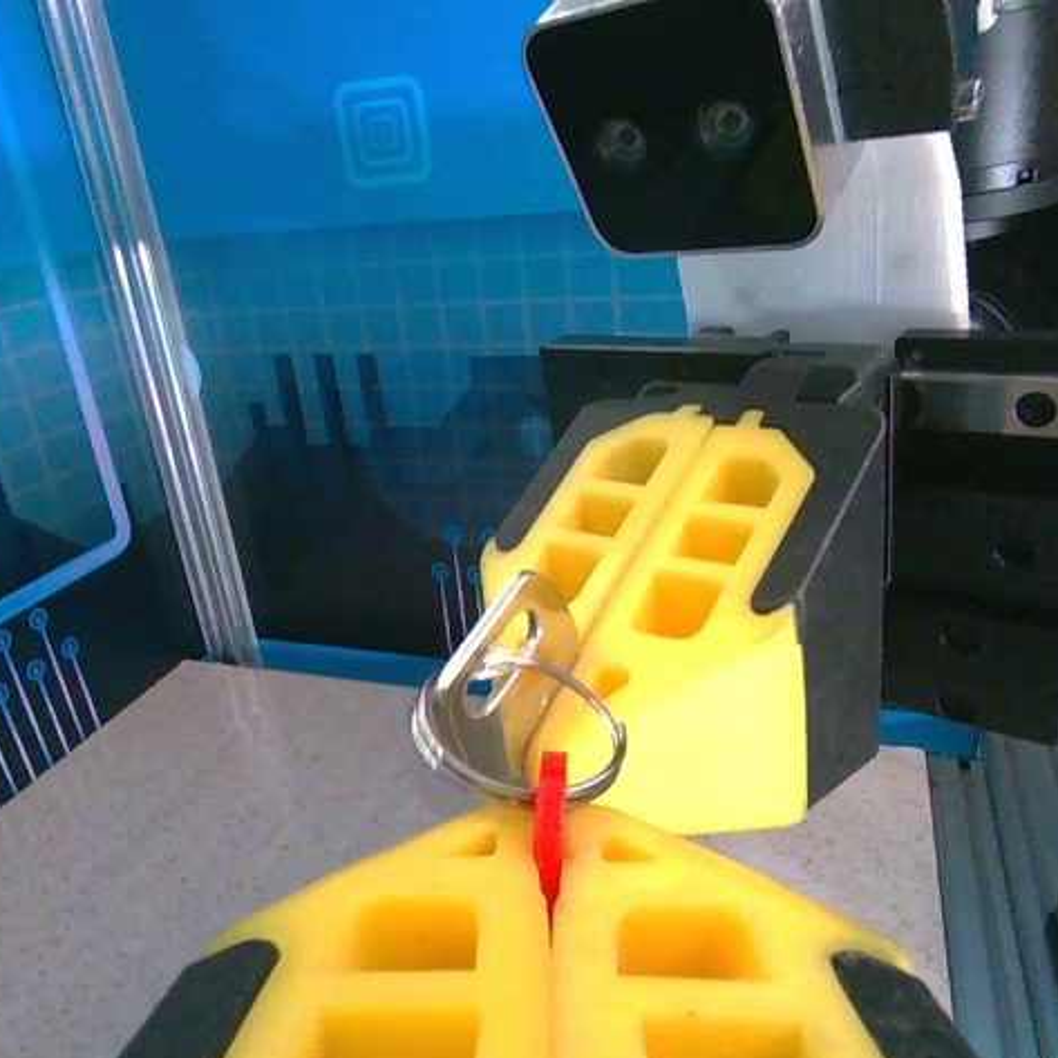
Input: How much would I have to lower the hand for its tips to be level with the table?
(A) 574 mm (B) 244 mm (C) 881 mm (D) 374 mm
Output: (D)
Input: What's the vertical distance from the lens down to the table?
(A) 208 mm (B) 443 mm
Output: (B)
